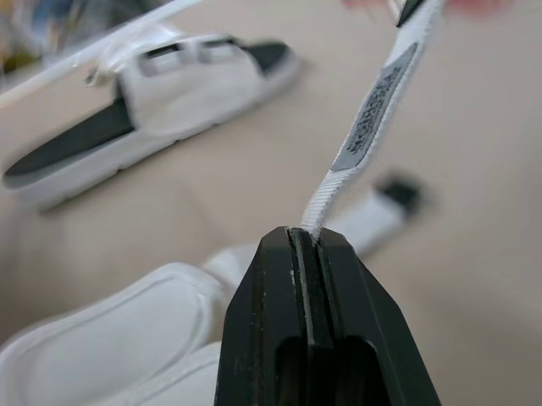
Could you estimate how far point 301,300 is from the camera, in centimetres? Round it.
6
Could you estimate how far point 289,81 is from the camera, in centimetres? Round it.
29
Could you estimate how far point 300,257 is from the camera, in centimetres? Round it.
7
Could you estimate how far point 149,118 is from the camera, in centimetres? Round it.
25
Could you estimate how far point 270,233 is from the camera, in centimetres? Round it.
8
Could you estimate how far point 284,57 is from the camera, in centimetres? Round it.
29
